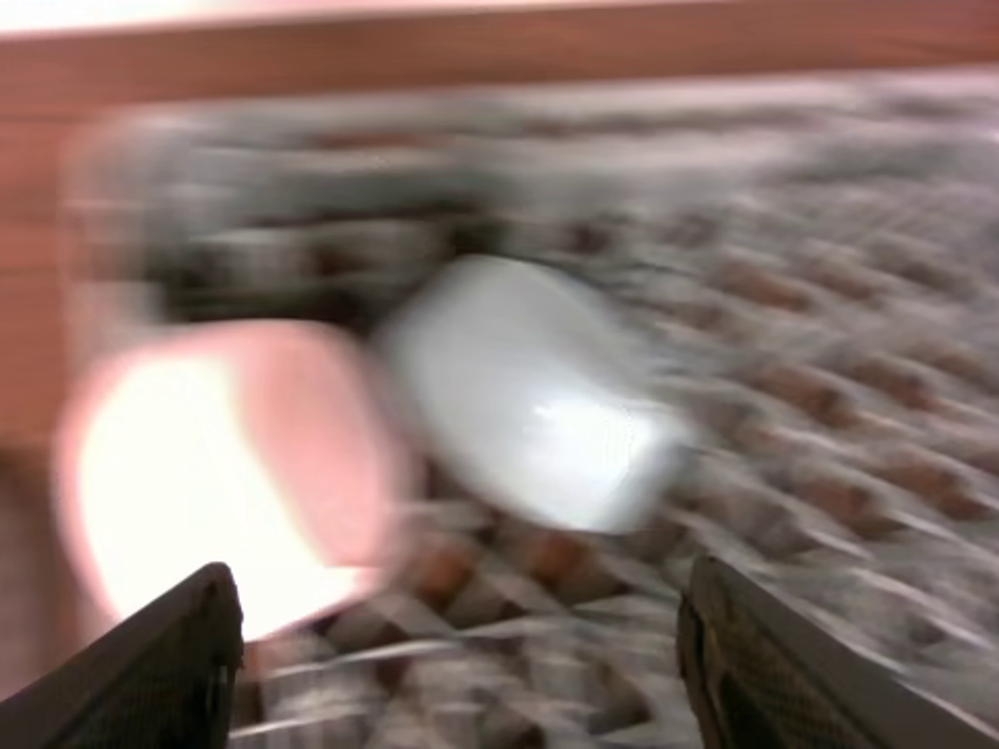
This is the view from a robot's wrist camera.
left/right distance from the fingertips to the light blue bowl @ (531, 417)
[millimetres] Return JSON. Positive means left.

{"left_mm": -27}

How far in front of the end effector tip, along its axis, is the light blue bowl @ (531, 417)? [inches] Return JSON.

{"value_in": 5.2}

